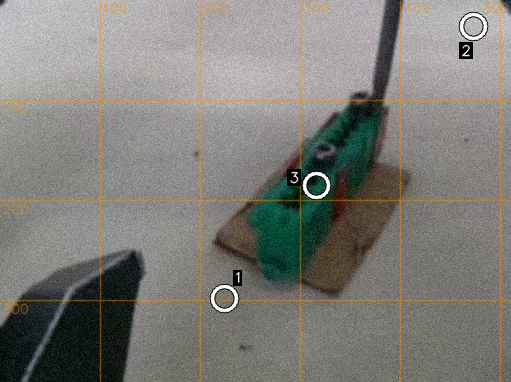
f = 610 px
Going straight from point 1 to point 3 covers 2.7 centimetres.
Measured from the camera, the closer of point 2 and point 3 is point 3.
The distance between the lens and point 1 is 11.5 centimetres.
